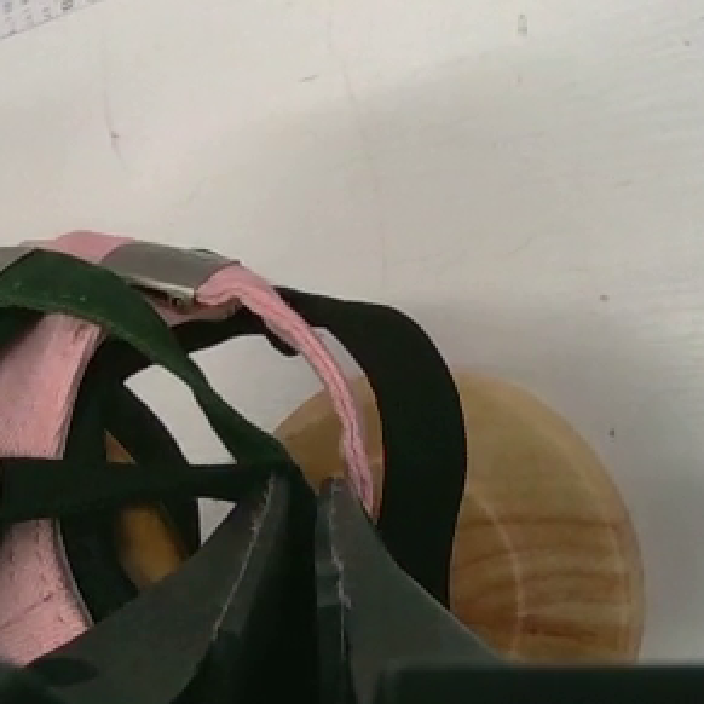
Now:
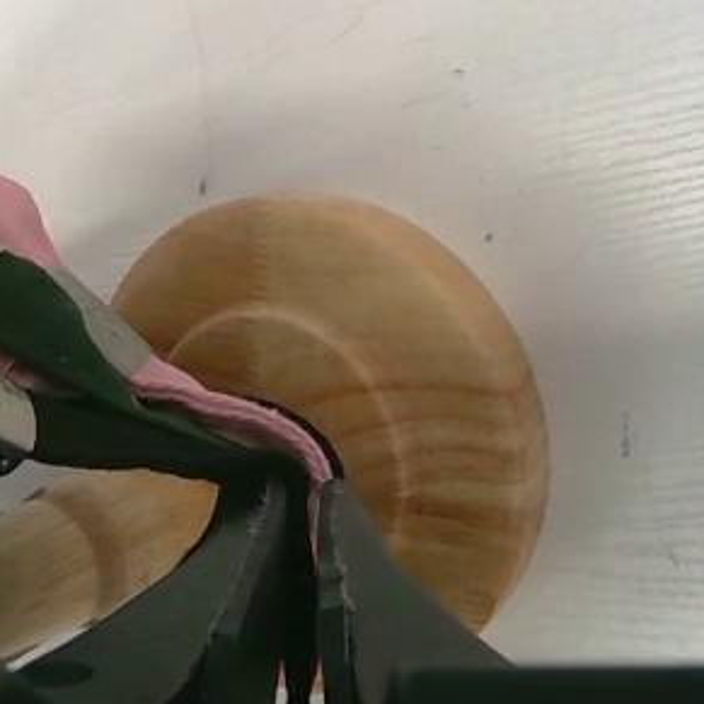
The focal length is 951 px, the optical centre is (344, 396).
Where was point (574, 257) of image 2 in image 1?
[684, 458]
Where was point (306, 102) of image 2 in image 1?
[469, 302]
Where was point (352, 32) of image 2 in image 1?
[518, 254]
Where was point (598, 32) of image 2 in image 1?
out of view
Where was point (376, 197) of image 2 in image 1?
[518, 386]
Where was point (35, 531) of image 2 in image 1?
hidden
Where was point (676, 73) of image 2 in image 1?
out of view
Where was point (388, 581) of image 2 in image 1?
on the gripper
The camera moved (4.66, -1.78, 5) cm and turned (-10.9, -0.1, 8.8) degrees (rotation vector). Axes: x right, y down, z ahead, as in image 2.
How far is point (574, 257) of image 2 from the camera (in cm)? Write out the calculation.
In image 1: (684, 458)
Lens distortion: small
With the camera's turn undone = (684, 458) rotated by (10.9, 0.1, -8.8) degrees = (681, 223)
Parallax in x = 681 − 574 = 107 px
Pixels from centre = 681 − 344 = 337 px
Depth = (focal length × move right − pixels from centre × move ahead) ÷ parallax = (951 × 4.66 − 337 × 5) ÷ 107 = (4431.66 − 1685) ÷ 107 = 2746.66 ÷ 107 = 25.7 cm
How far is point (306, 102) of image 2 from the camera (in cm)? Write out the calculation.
In image 1: (469, 302)
Lens distortion: small
With the camera's turn undone = (469, 302) rotated by (10.9, 0.1, -8.8) degrees = (445, 95)
Parallax in x = 445 − 306 = 139 px
Pixels from centre = 445 − 344 = 101 px
Depth = (focal length × move right − pixels from centre × move ahead) ÷ parallax = (951 × 4.66 − 101 × 5) ÷ 139 = (4431.66 − 505) ÷ 139 = 3926.66 ÷ 139 = 28.2 cm
